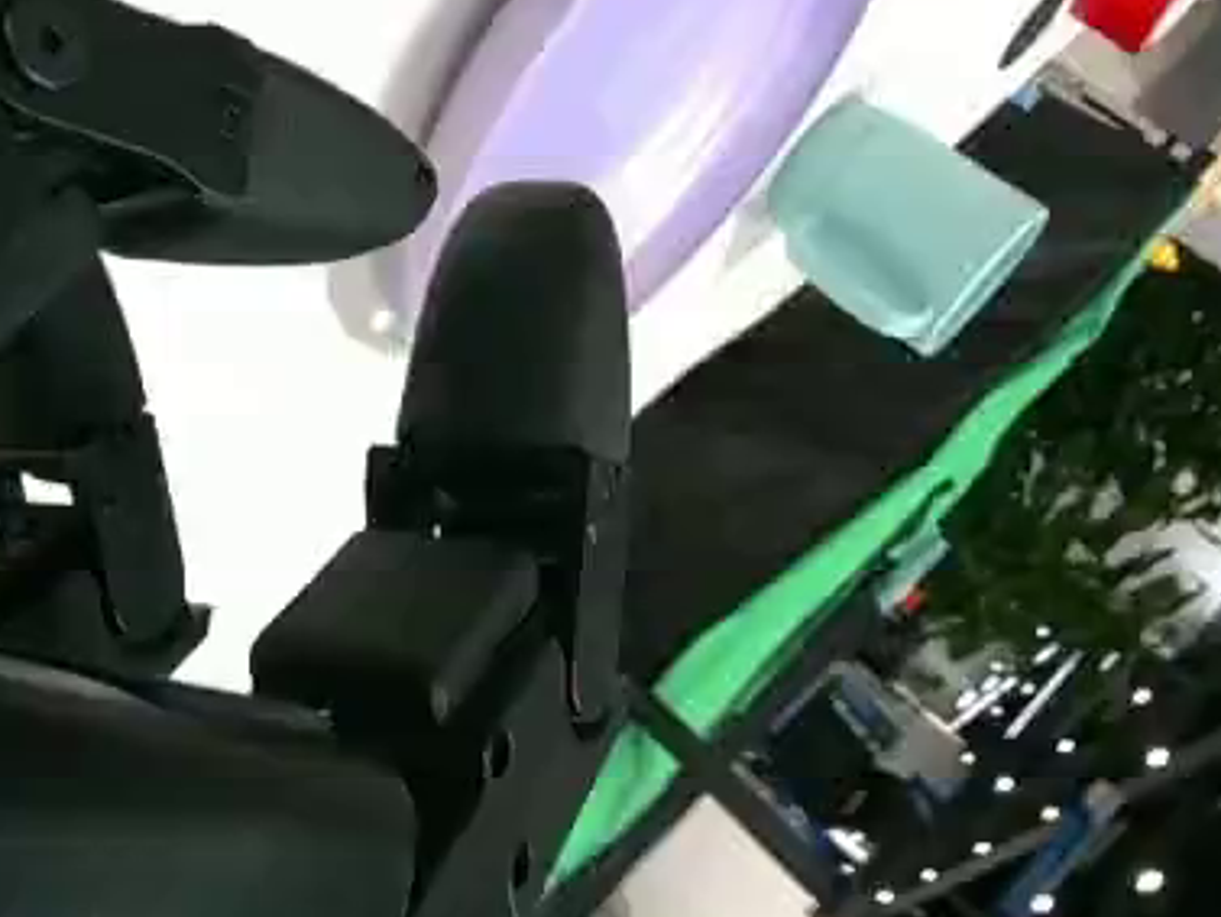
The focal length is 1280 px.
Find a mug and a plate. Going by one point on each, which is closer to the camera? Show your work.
Mug: pixel (901, 225), depth ≈ 51.6 cm
Plate: pixel (701, 17), depth ≈ 37.3 cm
Compare the depths: 37.3 < 51.6
Answer: plate
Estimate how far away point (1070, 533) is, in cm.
434.5
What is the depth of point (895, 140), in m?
0.533
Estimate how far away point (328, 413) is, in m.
0.378
